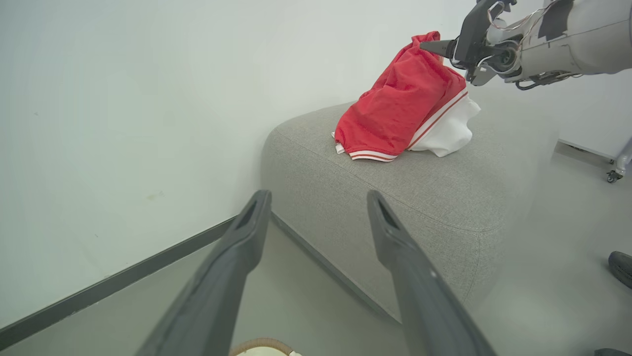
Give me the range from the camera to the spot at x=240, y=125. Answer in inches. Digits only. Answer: 24.1
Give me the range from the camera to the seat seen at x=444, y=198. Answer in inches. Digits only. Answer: 15.2
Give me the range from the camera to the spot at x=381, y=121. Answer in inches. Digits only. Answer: 16.7
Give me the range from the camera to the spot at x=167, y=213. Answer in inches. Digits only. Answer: 23.0
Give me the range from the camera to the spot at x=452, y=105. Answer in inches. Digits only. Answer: 17.2
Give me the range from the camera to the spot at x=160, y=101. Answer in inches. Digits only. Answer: 18.3
